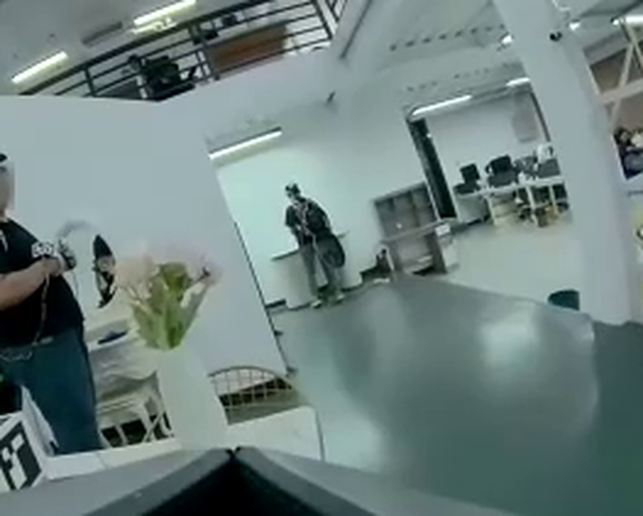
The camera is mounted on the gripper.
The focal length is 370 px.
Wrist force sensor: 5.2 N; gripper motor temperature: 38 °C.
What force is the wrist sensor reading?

The wrist force sensor reads 5.2 N.

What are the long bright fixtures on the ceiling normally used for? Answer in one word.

Lighting

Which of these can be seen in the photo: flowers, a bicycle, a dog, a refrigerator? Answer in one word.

Flowers

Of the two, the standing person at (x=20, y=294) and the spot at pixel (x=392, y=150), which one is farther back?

Of the pair the standing person at (x=20, y=294) and the spot at pixel (x=392, y=150), the one farther out is the spot at pixel (x=392, y=150).

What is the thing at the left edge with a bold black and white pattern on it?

It looks like a printed square marker, partly cut off by the edge of the photo.

